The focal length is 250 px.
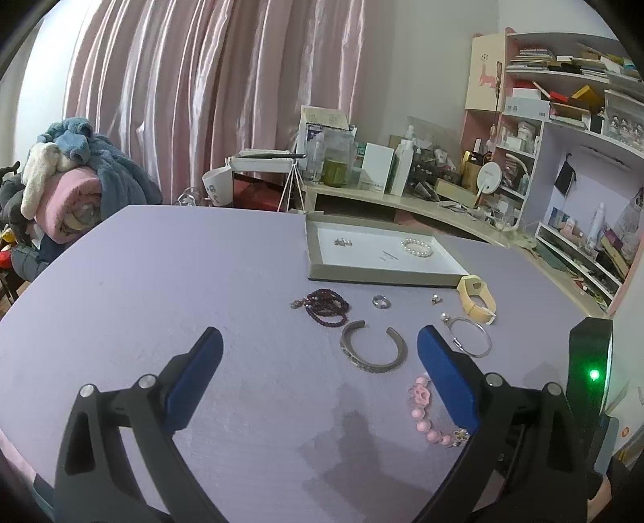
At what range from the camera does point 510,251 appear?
62.5cm

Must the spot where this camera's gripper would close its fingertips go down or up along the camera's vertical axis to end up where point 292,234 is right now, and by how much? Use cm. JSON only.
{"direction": "up", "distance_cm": 8.7}

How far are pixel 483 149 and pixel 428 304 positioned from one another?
1.388m

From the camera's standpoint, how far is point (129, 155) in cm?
89.0

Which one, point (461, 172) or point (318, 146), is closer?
point (318, 146)

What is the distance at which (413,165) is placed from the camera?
1078mm

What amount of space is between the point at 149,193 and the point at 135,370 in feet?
3.615

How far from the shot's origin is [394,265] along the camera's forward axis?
406 millimetres

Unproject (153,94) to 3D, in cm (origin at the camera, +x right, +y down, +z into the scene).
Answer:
(-78.0, -78.5, 74.6)

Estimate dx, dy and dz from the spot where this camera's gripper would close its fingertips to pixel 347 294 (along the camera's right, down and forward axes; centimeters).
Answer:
(3.5, 0.6, 18.9)

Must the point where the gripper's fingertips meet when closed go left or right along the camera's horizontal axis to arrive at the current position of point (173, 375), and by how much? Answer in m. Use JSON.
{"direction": "left", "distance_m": 0.050}

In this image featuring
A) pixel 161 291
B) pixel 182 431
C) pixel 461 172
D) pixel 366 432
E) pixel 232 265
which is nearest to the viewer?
pixel 182 431

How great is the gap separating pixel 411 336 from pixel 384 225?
0.963 feet

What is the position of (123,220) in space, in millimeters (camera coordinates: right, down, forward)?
(-434, -94, 410)

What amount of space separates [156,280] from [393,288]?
1.083 feet

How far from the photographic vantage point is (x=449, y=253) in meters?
0.463

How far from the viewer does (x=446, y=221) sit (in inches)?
32.47

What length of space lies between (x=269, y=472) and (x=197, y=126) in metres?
1.164

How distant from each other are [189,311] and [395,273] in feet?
0.892

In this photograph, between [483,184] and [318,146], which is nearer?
[318,146]

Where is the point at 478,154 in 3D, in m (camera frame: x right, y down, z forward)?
(0.848, -0.583, 1.044)

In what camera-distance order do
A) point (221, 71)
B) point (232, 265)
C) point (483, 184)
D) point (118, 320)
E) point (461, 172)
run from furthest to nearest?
point (461, 172) > point (483, 184) > point (221, 71) > point (232, 265) > point (118, 320)

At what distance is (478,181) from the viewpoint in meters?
1.022

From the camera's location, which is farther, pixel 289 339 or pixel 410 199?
pixel 410 199

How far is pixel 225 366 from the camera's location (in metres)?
0.197

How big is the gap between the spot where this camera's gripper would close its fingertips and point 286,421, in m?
0.098

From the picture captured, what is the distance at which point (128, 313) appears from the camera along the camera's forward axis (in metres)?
0.217
